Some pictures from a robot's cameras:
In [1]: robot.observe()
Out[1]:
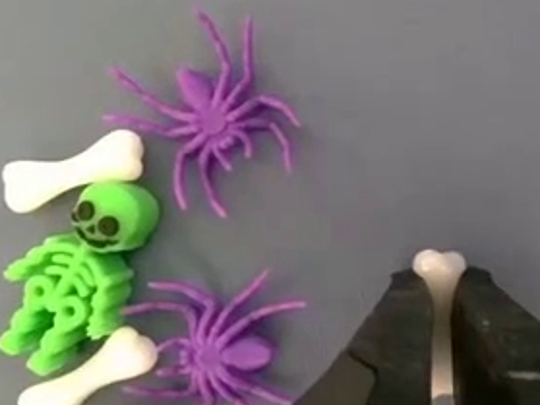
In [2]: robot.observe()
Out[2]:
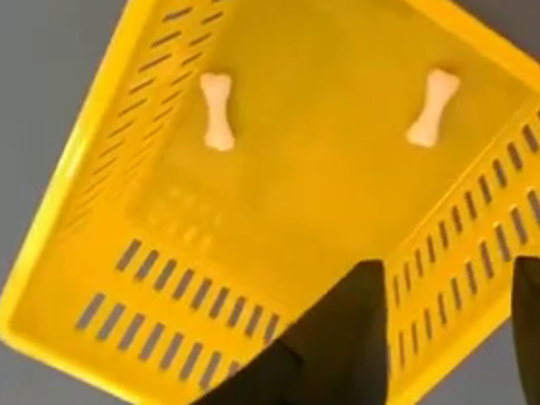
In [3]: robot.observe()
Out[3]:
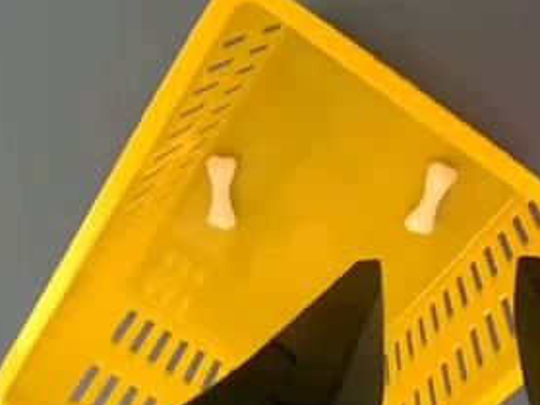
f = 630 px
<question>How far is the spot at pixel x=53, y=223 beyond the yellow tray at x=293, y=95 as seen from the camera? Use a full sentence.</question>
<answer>The range offset of the spot at pixel x=53, y=223 beyond the yellow tray at x=293, y=95 is 4.5 cm.</answer>
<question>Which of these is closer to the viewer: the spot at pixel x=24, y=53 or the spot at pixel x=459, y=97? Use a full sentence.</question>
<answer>Checking the spot at pixel x=24, y=53 against the spot at pixel x=459, y=97, the one with less depth is the spot at pixel x=459, y=97.</answer>
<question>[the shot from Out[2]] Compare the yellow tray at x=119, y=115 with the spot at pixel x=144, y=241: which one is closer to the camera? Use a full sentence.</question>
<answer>The yellow tray at x=119, y=115 and the spot at pixel x=144, y=241 differ in depth, and the closer of them is the yellow tray at x=119, y=115.</answer>
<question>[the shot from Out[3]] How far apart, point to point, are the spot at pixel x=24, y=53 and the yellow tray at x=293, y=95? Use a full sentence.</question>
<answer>Between the spot at pixel x=24, y=53 and the yellow tray at x=293, y=95, the distance is 8.4 cm.</answer>
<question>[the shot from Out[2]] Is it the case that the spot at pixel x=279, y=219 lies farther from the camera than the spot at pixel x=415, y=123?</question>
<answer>Yes</answer>
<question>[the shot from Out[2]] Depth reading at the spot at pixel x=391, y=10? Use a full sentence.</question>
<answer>The spot at pixel x=391, y=10 lies at roughly 17.4 cm from the camera.</answer>
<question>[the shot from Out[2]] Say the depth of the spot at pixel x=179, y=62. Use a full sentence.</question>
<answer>The image puts the spot at pixel x=179, y=62 at a depth of 17.5 cm.</answer>
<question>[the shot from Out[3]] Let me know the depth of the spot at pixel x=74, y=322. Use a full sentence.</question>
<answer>Relative to the camera, the spot at pixel x=74, y=322 sits at a depth of 20.5 cm.</answer>
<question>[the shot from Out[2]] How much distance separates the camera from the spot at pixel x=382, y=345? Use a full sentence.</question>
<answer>The estimated depth of the spot at pixel x=382, y=345 from the camera is 8.6 cm.</answer>
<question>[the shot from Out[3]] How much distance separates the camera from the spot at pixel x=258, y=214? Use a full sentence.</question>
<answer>The distance between the lens and the spot at pixel x=258, y=214 is 21.3 cm.</answer>
